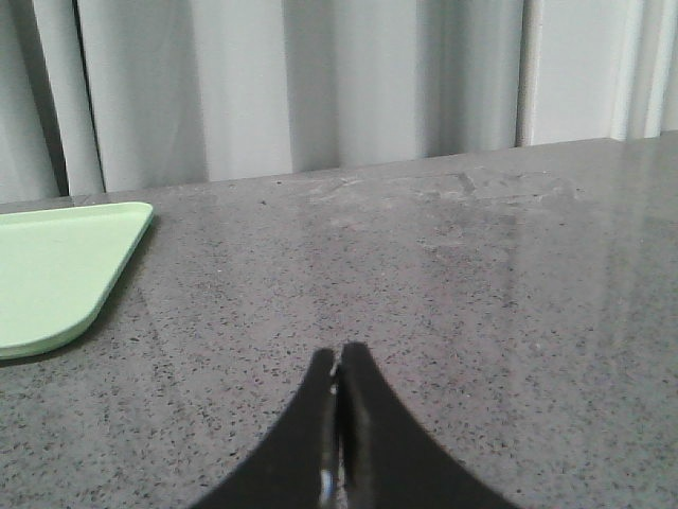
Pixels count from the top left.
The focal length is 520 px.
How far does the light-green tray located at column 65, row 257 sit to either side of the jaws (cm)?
Left 23.3 centimetres.
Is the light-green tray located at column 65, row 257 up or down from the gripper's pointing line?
Down.
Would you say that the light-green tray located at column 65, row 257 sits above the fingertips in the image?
Yes.
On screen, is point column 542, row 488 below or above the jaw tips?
Below.
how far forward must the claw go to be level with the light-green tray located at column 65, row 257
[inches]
Roughly 12.2 inches.
